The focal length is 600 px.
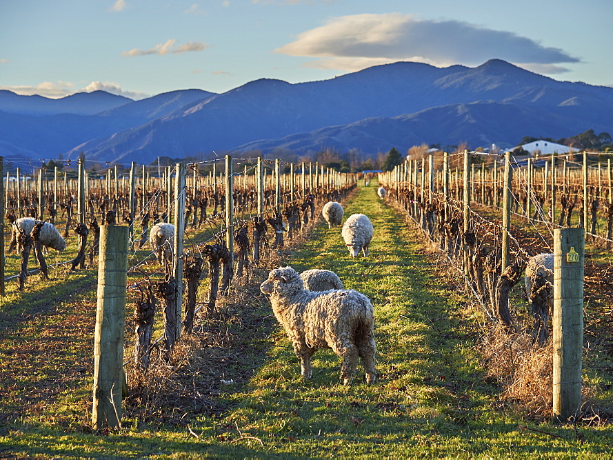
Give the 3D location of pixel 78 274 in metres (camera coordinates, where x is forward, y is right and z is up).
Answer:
(15.57, -5.89, -1.16)

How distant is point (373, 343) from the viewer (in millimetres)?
7148

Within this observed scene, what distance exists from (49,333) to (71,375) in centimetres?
241

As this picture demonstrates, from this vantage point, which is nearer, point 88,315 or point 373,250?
point 88,315

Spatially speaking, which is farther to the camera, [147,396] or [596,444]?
[147,396]

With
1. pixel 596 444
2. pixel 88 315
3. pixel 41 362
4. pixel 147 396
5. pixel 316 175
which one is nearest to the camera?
pixel 596 444

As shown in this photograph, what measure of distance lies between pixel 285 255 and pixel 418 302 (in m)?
6.66

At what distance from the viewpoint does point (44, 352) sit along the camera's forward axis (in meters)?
8.93

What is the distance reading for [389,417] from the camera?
607 cm

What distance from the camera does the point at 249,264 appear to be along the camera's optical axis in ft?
48.3

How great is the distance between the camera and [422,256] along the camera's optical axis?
1712 centimetres

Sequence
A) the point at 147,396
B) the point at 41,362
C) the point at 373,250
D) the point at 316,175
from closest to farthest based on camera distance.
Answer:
1. the point at 147,396
2. the point at 41,362
3. the point at 373,250
4. the point at 316,175

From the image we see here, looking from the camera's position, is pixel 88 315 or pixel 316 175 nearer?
pixel 88 315

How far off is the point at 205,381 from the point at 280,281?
1.60 m

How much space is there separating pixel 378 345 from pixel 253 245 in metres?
8.41

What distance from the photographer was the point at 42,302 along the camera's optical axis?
12.4 metres

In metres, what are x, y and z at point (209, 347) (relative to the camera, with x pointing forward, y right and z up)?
(8.45, -1.36, -1.65)

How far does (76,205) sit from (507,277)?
2976 cm

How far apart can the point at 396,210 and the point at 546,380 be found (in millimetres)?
31100

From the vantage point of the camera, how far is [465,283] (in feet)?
40.9

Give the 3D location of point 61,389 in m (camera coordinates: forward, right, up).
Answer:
(7.30, -2.96, -1.93)

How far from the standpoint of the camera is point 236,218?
23016 mm

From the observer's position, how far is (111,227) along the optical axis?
230 inches
